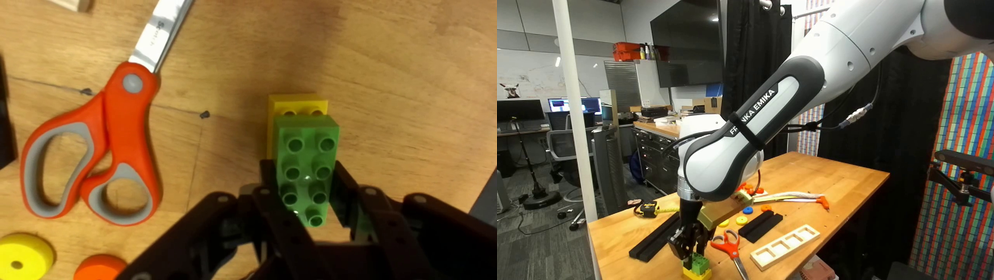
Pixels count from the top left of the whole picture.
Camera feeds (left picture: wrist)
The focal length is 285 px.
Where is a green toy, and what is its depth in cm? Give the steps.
Pixel: (304, 155)
Edges: (276, 168), (332, 171)
Apparent size = √((332 - 276)² + (171 - 168)²) = 56 px
True size ≈ 3.0 cm
Depth = focal length · true size / apparent size = 285 · 3.0 / 56 = 15.3 cm
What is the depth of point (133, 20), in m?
0.155
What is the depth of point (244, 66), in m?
0.171
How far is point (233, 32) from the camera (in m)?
0.163
